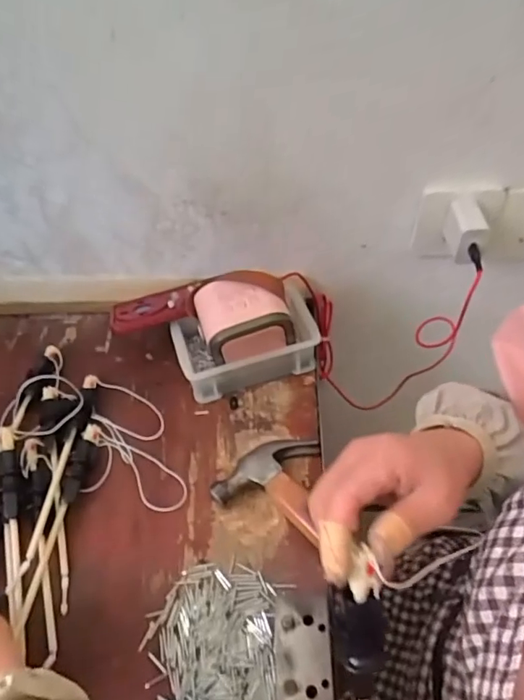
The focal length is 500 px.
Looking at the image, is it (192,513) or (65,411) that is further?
(65,411)

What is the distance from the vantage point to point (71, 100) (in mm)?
454

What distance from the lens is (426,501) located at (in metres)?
0.280

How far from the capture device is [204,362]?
21.82 inches

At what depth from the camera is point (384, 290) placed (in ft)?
2.088

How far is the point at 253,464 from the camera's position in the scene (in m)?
0.478

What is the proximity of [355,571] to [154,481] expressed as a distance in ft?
0.949

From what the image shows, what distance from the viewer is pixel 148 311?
1.830 ft

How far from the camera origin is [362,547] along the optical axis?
0.259 m

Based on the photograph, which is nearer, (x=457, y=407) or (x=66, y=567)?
(x=457, y=407)

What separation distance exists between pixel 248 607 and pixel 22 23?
1.716 ft

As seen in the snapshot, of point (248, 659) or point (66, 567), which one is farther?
point (66, 567)

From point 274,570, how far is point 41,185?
17.69 inches

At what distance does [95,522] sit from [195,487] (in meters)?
0.096

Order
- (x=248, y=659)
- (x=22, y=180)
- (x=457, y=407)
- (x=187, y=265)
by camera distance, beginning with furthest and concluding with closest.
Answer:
1. (x=187, y=265)
2. (x=22, y=180)
3. (x=248, y=659)
4. (x=457, y=407)

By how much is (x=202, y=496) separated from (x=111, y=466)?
0.321 feet

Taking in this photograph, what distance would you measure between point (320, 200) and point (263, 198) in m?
0.062

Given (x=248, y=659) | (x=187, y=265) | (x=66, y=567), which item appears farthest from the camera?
(x=187, y=265)

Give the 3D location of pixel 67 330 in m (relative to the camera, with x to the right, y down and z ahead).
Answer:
(-0.243, -0.024, 0.629)

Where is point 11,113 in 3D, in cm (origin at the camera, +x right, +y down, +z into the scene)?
(-23.5, -22.1, 47.1)

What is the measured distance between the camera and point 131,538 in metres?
0.458

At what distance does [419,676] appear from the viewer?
0.436 m

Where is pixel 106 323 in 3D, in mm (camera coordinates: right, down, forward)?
(-191, -32, 617)
